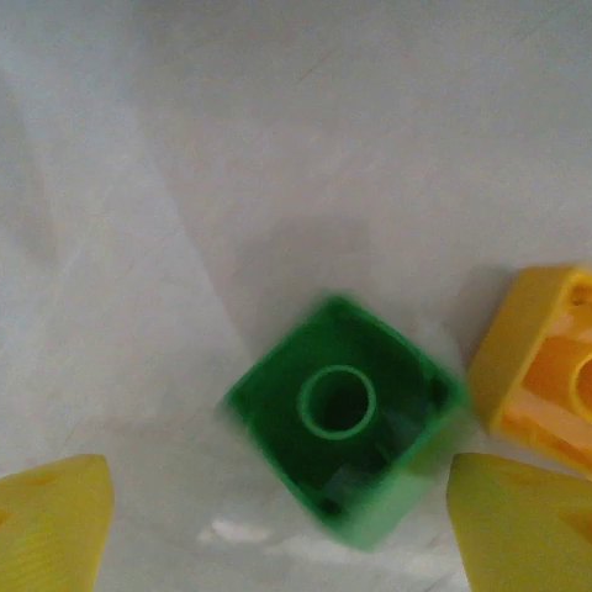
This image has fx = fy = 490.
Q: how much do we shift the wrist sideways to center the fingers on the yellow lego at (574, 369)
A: 5.0 cm to the right
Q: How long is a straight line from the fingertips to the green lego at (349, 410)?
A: about 1.9 cm
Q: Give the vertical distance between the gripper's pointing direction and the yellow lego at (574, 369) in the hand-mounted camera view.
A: 2.6 cm up
